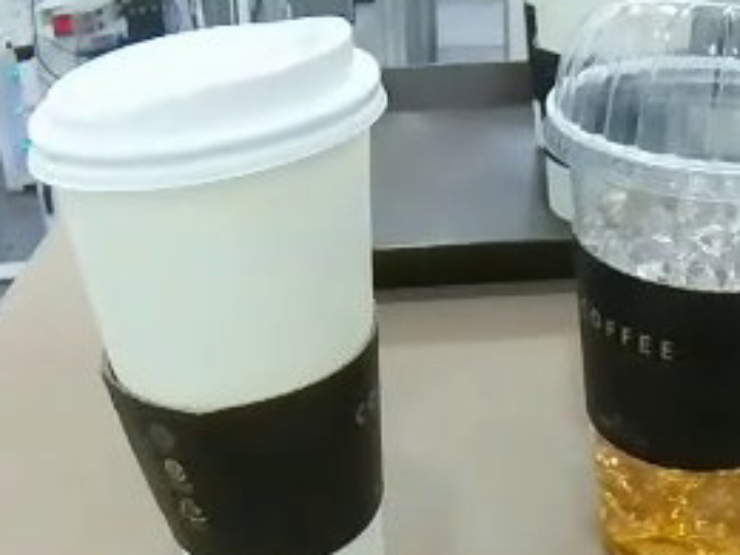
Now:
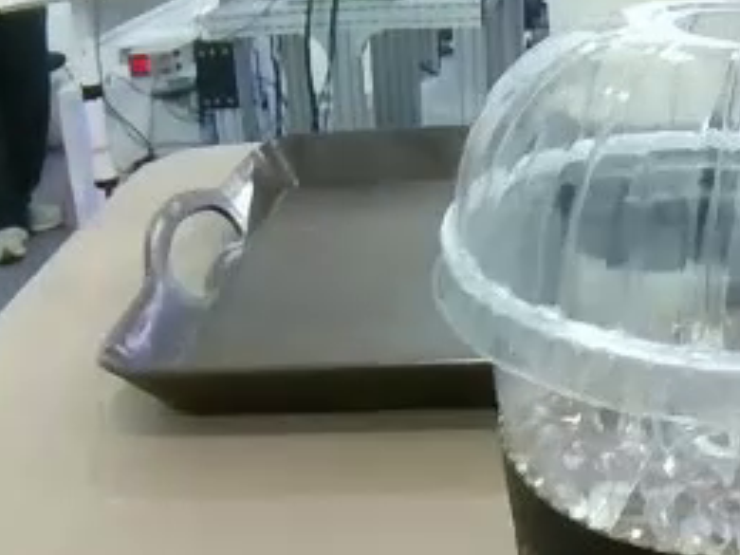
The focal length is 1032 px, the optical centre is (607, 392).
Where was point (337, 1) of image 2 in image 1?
out of view
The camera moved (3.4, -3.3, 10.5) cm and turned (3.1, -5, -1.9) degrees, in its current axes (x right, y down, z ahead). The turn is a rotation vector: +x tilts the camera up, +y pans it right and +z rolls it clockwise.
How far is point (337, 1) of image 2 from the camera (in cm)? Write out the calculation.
Same point in image 1: out of view, so can't triangulate
Depth ≈ 196.5 cm
